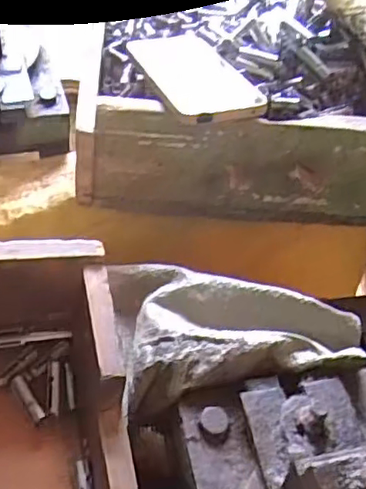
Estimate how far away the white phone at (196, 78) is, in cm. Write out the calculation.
Edge pixels: (126, 44), (266, 110)
Physical size across the view ~ 14.1 cm
Size in the image = sqrt((266 - 126)**2 + (110 - 44)**2) = 155 px
Focal length ~ 600 px
Depth = focal length * physical size / size in the image = 600 * 14.1 / 155 = 54.6 cm
